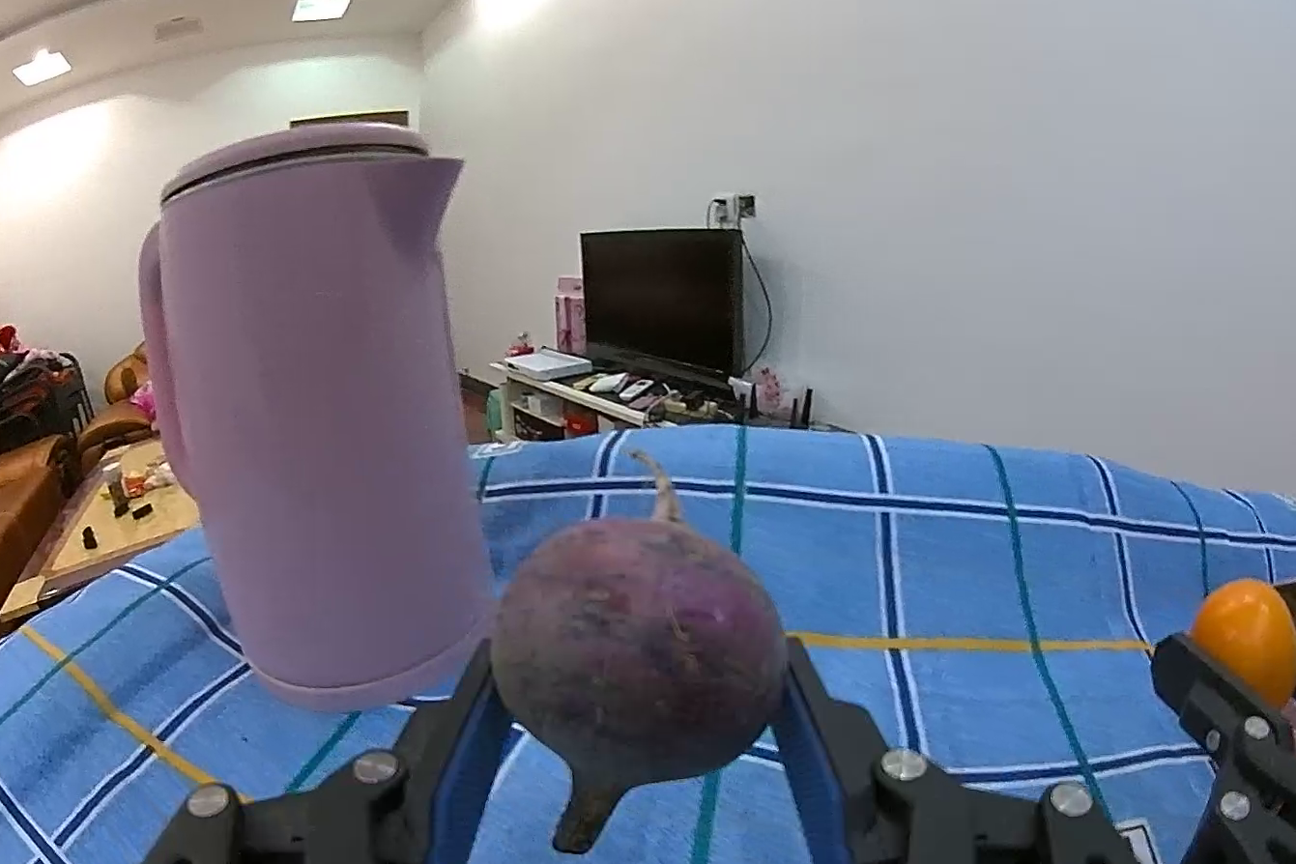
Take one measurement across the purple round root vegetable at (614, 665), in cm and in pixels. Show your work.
Physical span ≈ 4.6 cm
Edges: (523, 560), (708, 772)
Span in pixels = √((708 - 523)² + (772 - 560)²) = 281 px
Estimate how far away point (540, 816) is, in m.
0.173
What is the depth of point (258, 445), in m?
0.181
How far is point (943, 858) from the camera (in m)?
0.056
